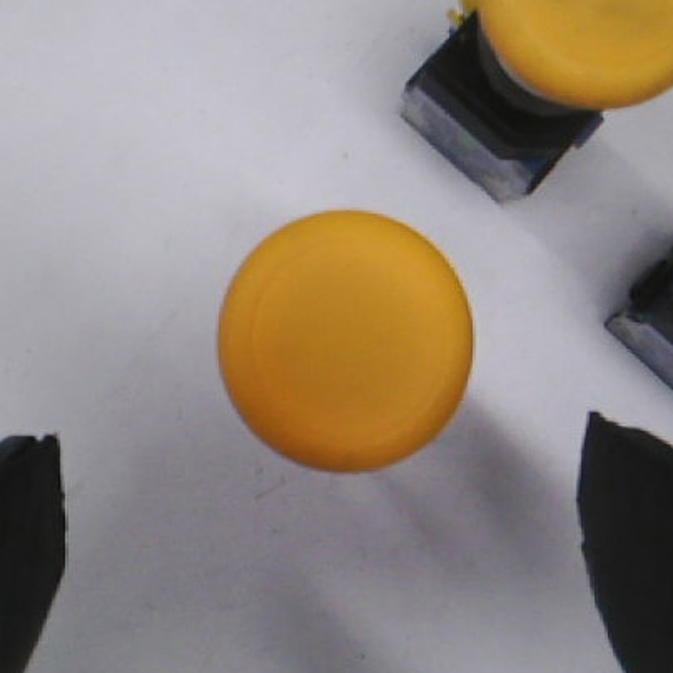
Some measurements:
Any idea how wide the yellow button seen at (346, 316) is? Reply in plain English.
The yellow button seen at (346, 316) is approximately 3.7cm in width.
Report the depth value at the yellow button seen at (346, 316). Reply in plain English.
The estimated depth of the yellow button seen at (346, 316) from the camera is 12.0cm.
